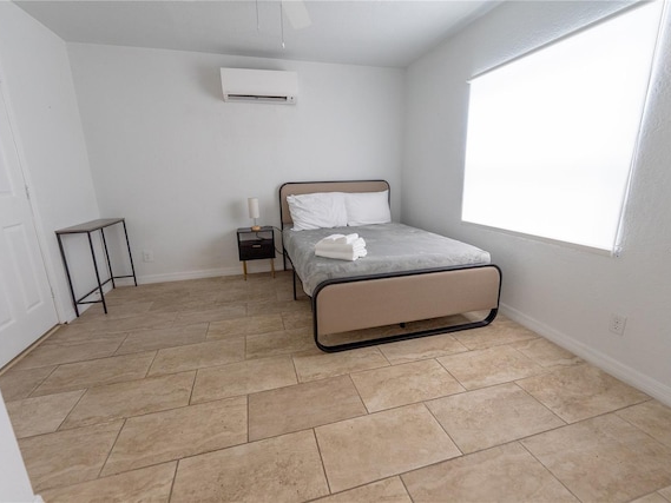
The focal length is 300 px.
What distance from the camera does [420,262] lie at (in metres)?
2.12

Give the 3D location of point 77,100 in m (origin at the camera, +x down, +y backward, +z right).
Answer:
(-1.49, -2.91, -2.55)

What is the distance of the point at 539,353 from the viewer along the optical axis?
1968mm

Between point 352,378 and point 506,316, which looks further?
point 506,316

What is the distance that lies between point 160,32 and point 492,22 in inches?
111

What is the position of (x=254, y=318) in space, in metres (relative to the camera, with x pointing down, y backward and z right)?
(0.57, -2.51, -0.69)

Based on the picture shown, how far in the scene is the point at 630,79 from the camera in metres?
1.57

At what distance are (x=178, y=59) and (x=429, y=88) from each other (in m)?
2.65

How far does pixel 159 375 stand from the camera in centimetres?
180

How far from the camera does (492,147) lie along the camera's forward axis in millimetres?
2501

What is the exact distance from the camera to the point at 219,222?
11.5 ft

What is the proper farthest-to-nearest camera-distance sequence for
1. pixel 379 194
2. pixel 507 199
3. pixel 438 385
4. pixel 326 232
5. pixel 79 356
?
pixel 379 194, pixel 326 232, pixel 507 199, pixel 79 356, pixel 438 385

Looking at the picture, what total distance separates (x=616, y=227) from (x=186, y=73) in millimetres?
3861

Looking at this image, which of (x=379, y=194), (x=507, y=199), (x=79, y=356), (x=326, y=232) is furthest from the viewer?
(x=379, y=194)

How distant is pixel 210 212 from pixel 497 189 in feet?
9.75

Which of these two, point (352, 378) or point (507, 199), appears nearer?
point (352, 378)

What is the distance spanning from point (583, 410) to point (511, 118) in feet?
6.57

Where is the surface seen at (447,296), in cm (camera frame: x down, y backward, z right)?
(32, -211, 79)

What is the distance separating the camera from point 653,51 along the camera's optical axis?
4.80ft

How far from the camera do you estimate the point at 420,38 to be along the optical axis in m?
2.85

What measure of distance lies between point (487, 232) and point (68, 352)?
132 inches

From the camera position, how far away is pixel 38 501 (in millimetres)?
1014

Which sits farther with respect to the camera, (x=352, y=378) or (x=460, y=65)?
(x=460, y=65)
